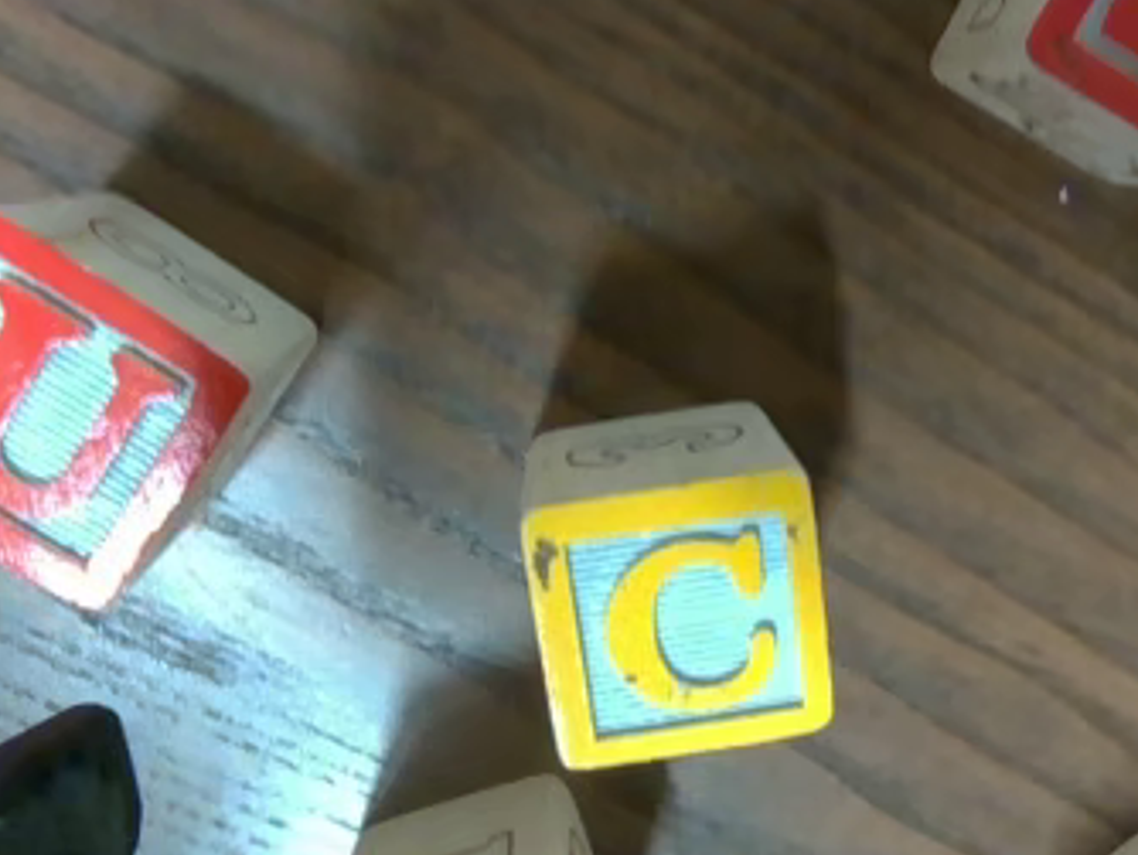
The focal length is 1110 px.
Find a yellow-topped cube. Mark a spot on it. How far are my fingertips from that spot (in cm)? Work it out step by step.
Where the fingertips would meet: at (648, 775), depth ≈ 9.5 cm
Yellow-topped cube: at (669, 519), depth ≈ 11.1 cm
Forward = object depth - fingertip depth = 11.1 - 9.5 = 1.6 cm
Right of the fingertips ≈ 0.2 cm
Down from the fingertips ≈ -2.0 cm
Total distance = sqrt(forward^2 + right^2 + down^2) = sqrt(1.6^2 + 0.2^2 + (-2.0)^2) = 2.6 cm
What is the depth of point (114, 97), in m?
0.127
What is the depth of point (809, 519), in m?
0.112
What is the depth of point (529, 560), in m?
0.111
